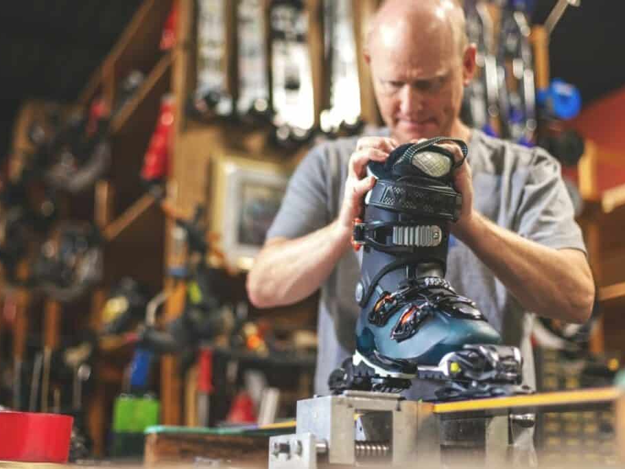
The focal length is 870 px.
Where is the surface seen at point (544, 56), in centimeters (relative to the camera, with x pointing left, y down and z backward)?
(-97, -74, -367)

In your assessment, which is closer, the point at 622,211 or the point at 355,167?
the point at 355,167

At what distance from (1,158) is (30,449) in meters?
8.46

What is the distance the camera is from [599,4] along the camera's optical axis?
4.49 metres

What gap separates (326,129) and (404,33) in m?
1.71

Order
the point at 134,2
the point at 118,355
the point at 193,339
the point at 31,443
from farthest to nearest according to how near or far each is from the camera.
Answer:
1. the point at 134,2
2. the point at 118,355
3. the point at 193,339
4. the point at 31,443

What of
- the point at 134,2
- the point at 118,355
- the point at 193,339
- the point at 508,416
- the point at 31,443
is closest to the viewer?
the point at 508,416

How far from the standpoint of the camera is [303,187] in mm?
1485

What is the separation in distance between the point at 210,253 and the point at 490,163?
1.37m

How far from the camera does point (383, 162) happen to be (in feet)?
3.19

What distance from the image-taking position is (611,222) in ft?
11.5

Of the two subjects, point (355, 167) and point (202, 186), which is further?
point (202, 186)

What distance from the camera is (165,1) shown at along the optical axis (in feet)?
10.8

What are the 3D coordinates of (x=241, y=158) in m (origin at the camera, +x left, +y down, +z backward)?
(0.23, -0.25, -2.86)

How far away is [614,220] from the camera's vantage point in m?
3.48

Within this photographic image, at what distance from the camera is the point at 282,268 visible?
4.37 feet

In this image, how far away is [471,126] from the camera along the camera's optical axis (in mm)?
2646

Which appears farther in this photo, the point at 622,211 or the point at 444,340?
the point at 622,211

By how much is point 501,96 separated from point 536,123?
16cm

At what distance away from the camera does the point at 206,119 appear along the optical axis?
9.26ft

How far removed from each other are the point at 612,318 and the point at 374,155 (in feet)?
9.88

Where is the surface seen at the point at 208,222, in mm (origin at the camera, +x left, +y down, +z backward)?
(331, -39, -2776)

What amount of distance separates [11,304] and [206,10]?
8.46ft
